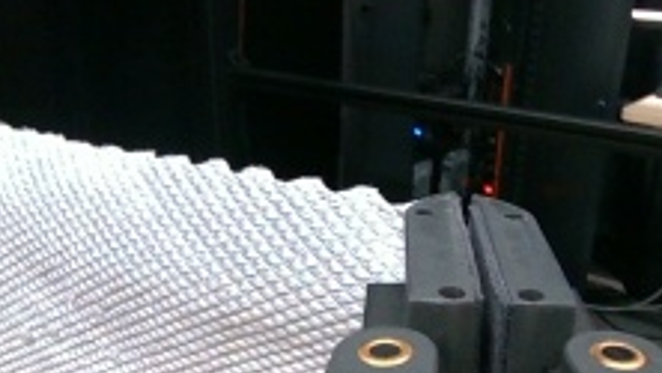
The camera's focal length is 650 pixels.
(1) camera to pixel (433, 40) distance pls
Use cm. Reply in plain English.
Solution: The depth is 188.9 cm.
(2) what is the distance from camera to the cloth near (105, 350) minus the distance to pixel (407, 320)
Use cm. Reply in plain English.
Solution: Roughly 9.6 cm farther from the camera.
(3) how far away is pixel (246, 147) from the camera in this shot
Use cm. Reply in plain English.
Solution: Around 151.6 cm.
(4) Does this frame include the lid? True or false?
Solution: False.
